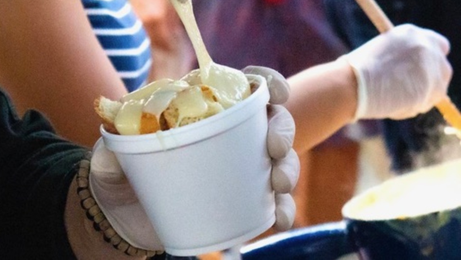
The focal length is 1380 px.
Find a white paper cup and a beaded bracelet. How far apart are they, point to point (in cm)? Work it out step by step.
White paper cup: pixel (204, 176), depth ≈ 86.9 cm
Beaded bracelet: pixel (100, 215), depth ≈ 96.2 cm
Gap across the image ≈ 7.8 cm
Depth gap = 96.2 − 86.9 = 9.3 cm
Total distance = √(gap across the image² + depth gap²) = √(7.8² + 9.3²) = 12.1 cm
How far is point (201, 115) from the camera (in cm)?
86.1
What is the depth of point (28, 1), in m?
1.081
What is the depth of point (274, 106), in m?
0.952
